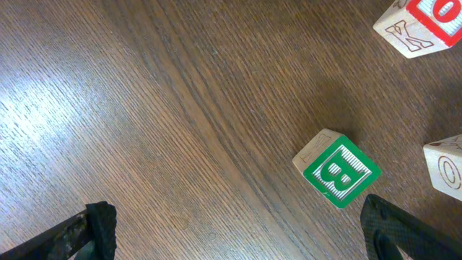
Prompt: In this wrist-cam shot, is the cube at x=442, y=151 on the left or the right side of the fingers?
Response: right

Prompt: I'm trying to aim at the block at x=419, y=24 — tell me the sideways and up/down shift.
Response: right: 9.6 centimeters, up: 6.9 centimeters

Prompt: How much reach is still needed along the approach axis to get level with the cube at x=442, y=151?
Response: 4.6 centimeters

